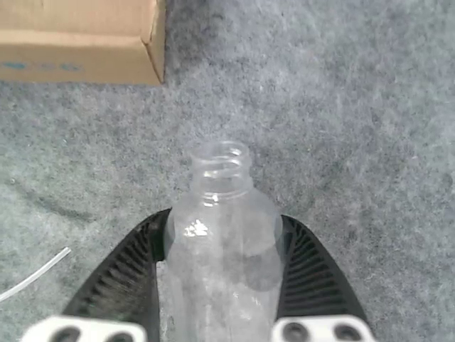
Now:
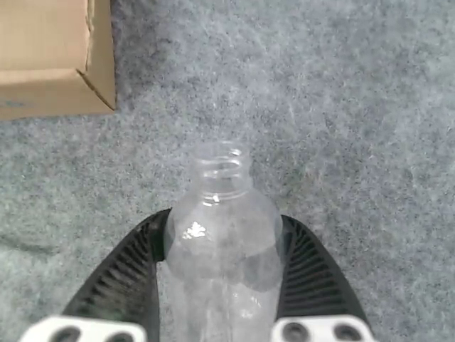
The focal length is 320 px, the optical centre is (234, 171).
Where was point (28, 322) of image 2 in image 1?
[62, 284]
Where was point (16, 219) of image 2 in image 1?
[55, 183]
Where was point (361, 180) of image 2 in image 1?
[400, 180]
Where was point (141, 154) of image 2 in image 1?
[183, 131]
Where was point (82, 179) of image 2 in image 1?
[123, 150]
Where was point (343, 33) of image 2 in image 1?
[400, 26]
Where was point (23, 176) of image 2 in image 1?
[64, 141]
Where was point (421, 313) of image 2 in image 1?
[443, 316]
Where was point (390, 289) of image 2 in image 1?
[415, 290]
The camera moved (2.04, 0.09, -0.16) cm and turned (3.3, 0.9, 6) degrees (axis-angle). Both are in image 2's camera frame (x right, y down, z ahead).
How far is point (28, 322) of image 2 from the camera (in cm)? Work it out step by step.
Match in image 1: (62, 284)
Lens distortion: small
With the camera's turn undone = (62, 284) rotated by (-3.3, -0.9, -6) degrees = (65, 325)
Disparity in x = 65 - 28 = 37 px
Pixels from centre = 65 - 234 = -169 px
Depth = (focal length * move right - pixels from centre * move ahead) / disparity = (320 * 2.04 - (-169) * (-0.16)) / 37 = (652.8 - 27.04) / 37 = 625.76 / 37 = 16.9 cm
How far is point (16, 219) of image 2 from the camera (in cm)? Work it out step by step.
Match in image 1: (55, 183)
Lens distortion: small
With the camera's turn undone = (55, 183) rotated by (-3.3, -0.9, -6) degrees = (51, 221)
Disparity in x = 51 - 16 = 35 px
Pixels from centre = 51 - 234 = -183 px
Depth = (focal length * move right - pixels from centre * move ahead) / disparity = (320 * 2.04 - (-183) * (-0.16)) / 35 = (652.8 - 29.28) / 35 = 623.52 / 35 = 17.8 cm
